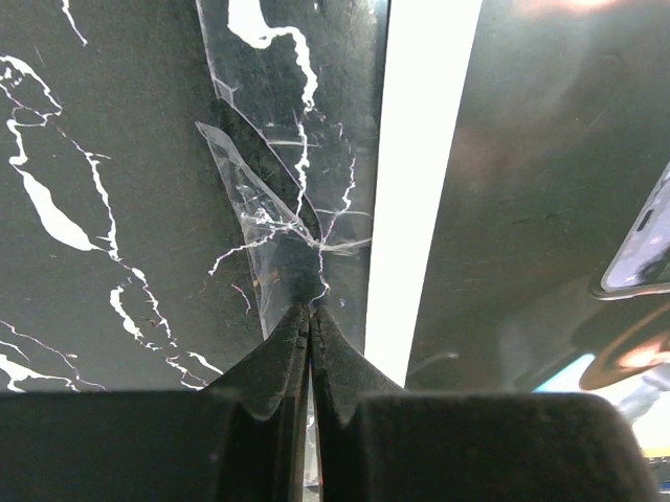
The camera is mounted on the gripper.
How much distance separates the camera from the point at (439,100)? I'd estimate 10.0 centimeters.
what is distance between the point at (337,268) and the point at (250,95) It comes to 5.9 centimeters.
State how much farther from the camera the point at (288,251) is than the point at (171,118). Depth difference is 3.4 centimeters.
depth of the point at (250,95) Maybe 9.4 centimeters.
